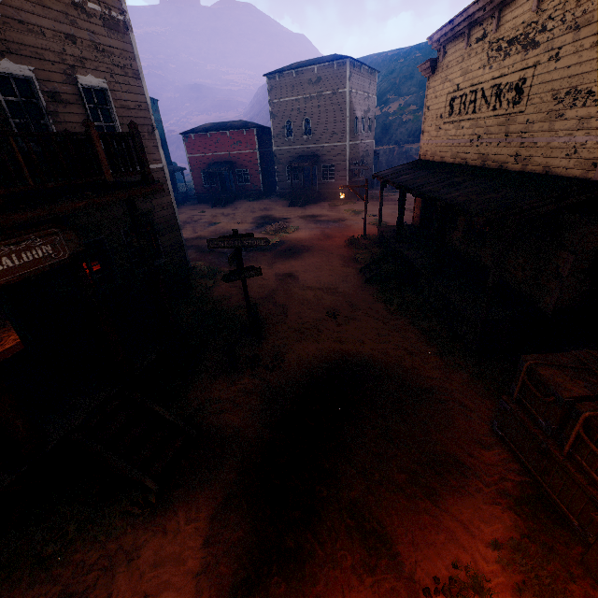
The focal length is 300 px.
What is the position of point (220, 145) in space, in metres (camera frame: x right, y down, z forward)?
(-8.29, -16.14, 31.41)

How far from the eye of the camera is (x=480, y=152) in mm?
10078

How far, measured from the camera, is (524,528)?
178 inches

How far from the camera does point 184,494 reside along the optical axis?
5.32 meters

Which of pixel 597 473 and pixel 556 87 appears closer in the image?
pixel 597 473

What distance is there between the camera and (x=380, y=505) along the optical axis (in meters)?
4.94

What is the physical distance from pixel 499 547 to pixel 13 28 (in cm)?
1337

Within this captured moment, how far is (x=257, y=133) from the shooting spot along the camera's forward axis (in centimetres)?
3081

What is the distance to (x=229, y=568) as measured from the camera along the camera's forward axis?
433 centimetres

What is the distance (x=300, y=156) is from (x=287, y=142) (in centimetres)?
209

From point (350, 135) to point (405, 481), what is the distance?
28.4 meters

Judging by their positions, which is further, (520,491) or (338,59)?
(338,59)

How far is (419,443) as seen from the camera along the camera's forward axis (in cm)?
589

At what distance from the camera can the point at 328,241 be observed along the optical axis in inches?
713

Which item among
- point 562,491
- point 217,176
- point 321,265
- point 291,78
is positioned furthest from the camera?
point 217,176

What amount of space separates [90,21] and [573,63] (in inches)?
470

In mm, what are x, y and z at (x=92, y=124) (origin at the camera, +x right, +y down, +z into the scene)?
(-3610, -3053, 5238)

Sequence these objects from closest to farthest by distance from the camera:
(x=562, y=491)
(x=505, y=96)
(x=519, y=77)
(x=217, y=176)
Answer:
(x=562, y=491) → (x=519, y=77) → (x=505, y=96) → (x=217, y=176)

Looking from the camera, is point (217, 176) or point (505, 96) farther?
point (217, 176)

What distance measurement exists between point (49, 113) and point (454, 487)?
11865mm

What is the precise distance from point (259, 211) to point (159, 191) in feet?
71.3

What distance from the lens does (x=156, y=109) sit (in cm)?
3531

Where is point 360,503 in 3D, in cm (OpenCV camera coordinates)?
(102, 341, 499)
